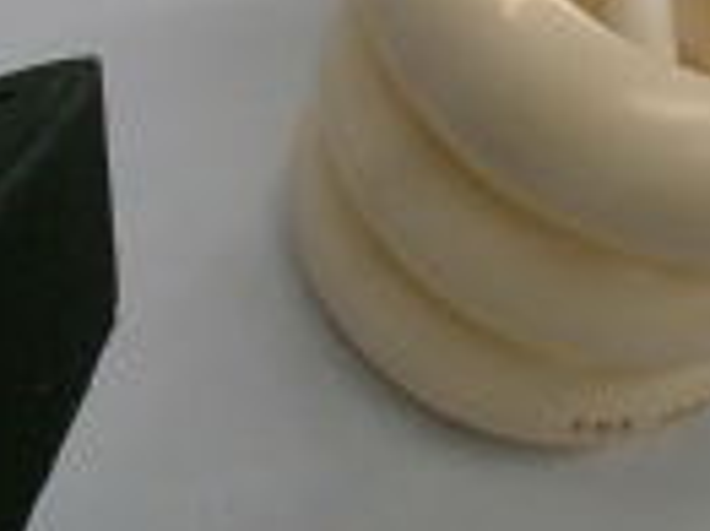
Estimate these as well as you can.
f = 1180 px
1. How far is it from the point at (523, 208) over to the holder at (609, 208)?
approximately 15 millimetres
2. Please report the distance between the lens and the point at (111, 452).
approximately 213 millimetres
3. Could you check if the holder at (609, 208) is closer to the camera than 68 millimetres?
no
